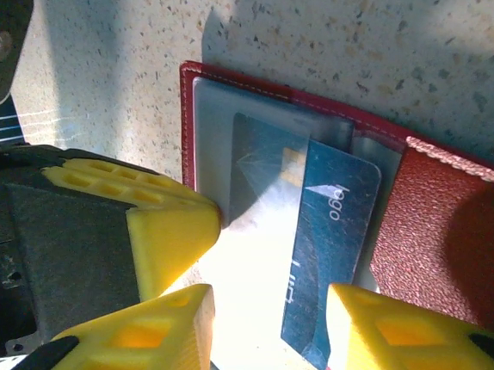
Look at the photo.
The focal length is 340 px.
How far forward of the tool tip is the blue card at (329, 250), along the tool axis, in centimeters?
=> 1.6
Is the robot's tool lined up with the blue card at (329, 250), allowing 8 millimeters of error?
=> No.
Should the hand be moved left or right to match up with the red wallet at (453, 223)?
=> right
